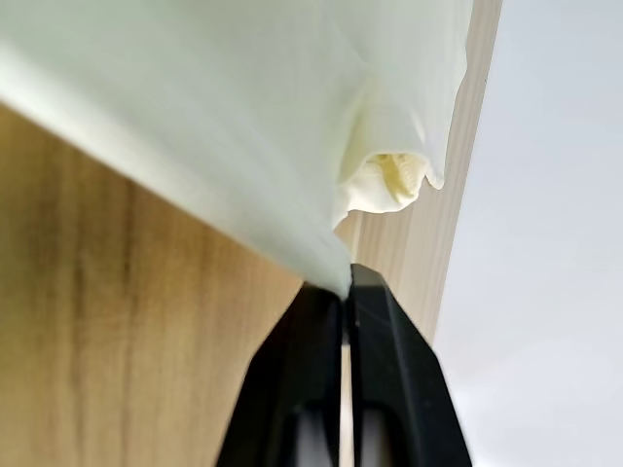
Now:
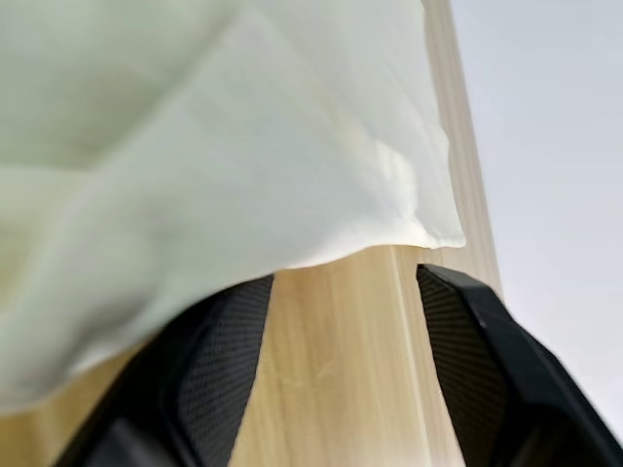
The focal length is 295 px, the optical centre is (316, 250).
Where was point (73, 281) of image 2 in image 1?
out of view
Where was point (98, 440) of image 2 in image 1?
on the gripper
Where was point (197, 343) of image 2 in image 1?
on the gripper
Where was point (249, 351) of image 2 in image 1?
on the gripper
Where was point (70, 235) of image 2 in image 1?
out of view
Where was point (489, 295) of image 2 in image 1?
on the gripper
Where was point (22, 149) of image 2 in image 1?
out of view
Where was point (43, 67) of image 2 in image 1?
out of view
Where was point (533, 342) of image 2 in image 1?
on the gripper
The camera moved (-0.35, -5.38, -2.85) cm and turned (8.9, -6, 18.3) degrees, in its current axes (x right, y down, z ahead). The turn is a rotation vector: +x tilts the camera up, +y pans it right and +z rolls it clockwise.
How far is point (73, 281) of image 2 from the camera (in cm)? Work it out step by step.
In image 1: out of view, so can't triangulate
Depth ≈ 8.7 cm
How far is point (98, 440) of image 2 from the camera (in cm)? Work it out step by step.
In image 1: it moves with the camera, so can't triangulate
Depth ≈ 4.5 cm
